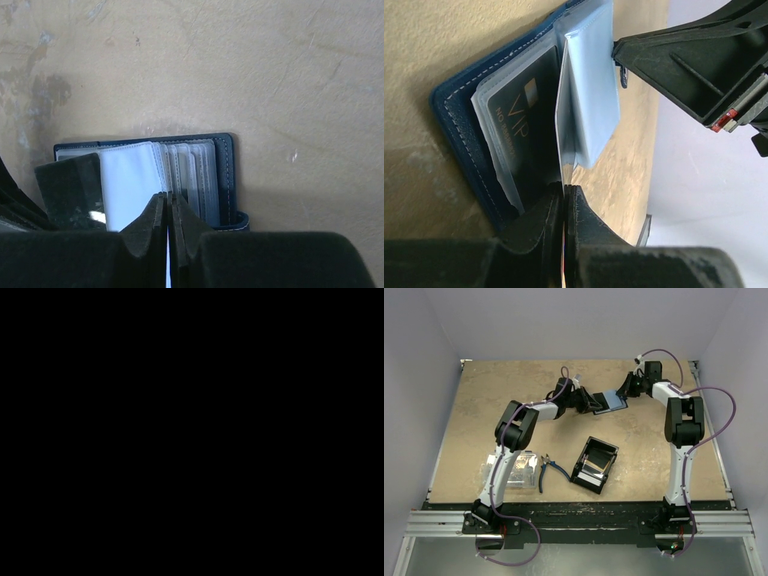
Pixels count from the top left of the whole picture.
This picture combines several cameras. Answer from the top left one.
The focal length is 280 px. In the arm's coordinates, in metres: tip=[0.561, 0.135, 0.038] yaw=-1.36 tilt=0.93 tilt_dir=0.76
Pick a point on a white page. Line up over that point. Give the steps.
White page: at (126, 180)
Spot straight below the gripper: (192, 198)
Gap right in the image ≈ -0.039 m
Gap up in the image ≈ 0.009 m
Image right, in the arm's axes = (cos(yaw), sin(yaw)) = (cos(-1.36), sin(-1.36)) = (0.209, -0.978)
Image up, in the arm's axes = (-sin(yaw), cos(yaw)) = (0.978, 0.209)
Move = gap right × image right + gap up × image up = -0.039 × (0.209, -0.978) + 0.009 × (0.978, 0.209) = (0.001, 0.040) m
Goal = tip + move = (0.561, 0.135) + (0.001, 0.040) = (0.562, 0.175) m
Distance to move = √(0.001² + 0.040²) = 0.040 m
Already lined up (within 0.02 m)? 0.040 ≥ 0.02, so no
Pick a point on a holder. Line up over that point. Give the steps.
Holder: at (226, 173)
Spot straight below the gripper: (192, 198)
Gap right in the image ≈ 0.023 m
Gap up in the image ≈ 0.016 m
Image right, in the arm's axes = (cos(yaw), sin(yaw)) = (cos(-1.36), sin(-1.36)) = (0.209, -0.978)
Image up, in the arm's axes = (-sin(yaw), cos(yaw)) = (0.978, 0.209)
Move = gap right × image right + gap up × image up = 0.023 × (0.209, -0.978) + 0.016 × (0.978, 0.209) = (0.020, -0.019) m
Goal = tip + move = (0.561, 0.135) + (0.020, -0.019) = (0.581, 0.116) m
Distance to move = √(0.020² + (-0.019)²) = 0.028 m
Already lined up (within 0.02 m)? 0.028 ≥ 0.02, so no
